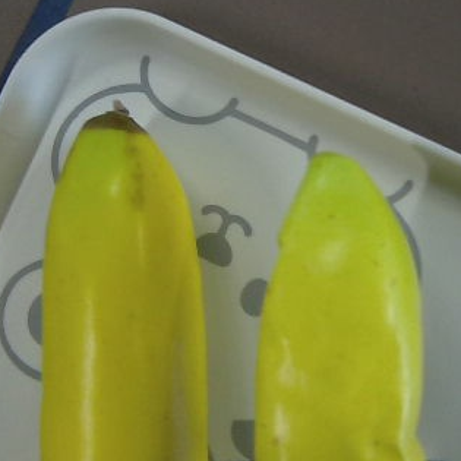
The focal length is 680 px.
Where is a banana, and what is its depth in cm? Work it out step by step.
Pixel: (125, 390)
Edge pixels: (43, 294), (201, 294)
Apparent size = 201 - 43 = 158 px
True size ~ 3.8 cm
Depth = focal length * true size / apparent size = 680 * 3.8 / 158 = 16.4 cm
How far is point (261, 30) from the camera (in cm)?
19.9
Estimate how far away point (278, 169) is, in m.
0.193
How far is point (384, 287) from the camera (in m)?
0.135
